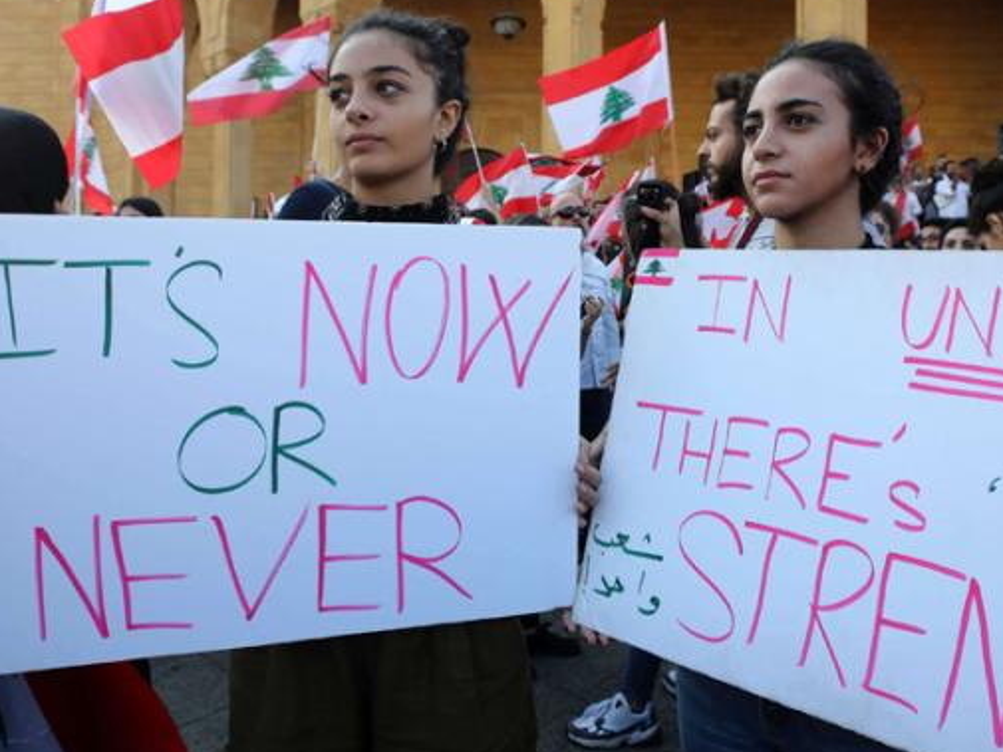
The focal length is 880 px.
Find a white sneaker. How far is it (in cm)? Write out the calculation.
Position in the image: (614, 725)
Endpoints: (567, 729), (658, 721)
Size in the image = sqrt((658 - 567)^2 + (729 - 721)^2) = 91 px
Physical size ≈ 20.3 cm
Distance = focal length * physical size / size in the image = 880 * 20.3 / 91 = 196.3 cm
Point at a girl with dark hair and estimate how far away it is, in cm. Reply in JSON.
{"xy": [416, 671], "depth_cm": 111.9}
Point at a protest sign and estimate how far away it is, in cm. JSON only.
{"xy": [247, 429], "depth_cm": 106.5}
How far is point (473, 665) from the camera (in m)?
1.130
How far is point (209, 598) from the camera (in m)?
1.045
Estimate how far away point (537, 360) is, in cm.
112.2
